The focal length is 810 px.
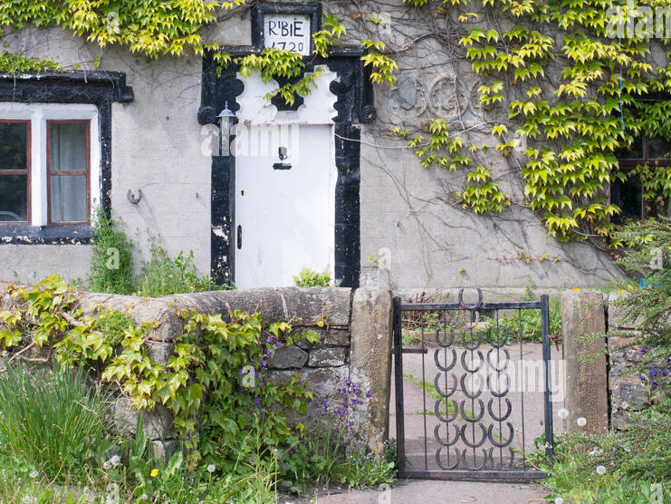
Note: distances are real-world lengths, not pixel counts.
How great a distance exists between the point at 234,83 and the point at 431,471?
5372mm

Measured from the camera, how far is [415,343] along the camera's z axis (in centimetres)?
794

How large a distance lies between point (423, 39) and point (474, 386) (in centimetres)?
460

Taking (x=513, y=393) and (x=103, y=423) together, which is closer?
(x=103, y=423)

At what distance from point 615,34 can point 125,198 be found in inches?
240

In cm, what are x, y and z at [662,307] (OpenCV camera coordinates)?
(163, 27, 433)

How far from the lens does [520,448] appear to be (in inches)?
215

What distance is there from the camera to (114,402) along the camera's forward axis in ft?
14.0

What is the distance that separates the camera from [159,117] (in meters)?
8.93

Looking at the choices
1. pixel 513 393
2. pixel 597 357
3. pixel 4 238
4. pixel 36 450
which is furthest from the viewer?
pixel 4 238

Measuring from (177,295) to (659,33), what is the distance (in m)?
7.86

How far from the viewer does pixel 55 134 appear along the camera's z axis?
29.1ft

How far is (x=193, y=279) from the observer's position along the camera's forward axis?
886 centimetres

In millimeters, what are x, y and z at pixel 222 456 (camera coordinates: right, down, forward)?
(-617, 1100, 4459)

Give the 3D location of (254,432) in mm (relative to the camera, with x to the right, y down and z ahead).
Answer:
(-464, 1010, 4641)

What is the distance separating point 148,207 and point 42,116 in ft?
5.17

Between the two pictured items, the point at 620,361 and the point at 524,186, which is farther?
the point at 524,186

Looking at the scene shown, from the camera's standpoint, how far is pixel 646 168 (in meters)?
10.2

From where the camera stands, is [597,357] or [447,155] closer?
[597,357]

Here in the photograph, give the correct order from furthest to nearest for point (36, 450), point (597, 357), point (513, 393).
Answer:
point (513, 393) > point (597, 357) > point (36, 450)

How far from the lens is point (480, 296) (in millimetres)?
5134

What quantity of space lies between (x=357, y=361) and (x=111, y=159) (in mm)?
4895

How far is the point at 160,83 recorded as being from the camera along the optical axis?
8933 mm
